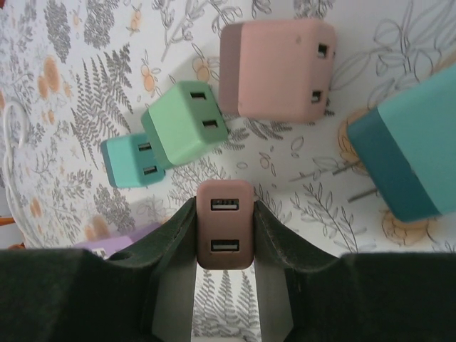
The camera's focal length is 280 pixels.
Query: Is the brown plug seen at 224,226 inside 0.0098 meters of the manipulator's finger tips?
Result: No.
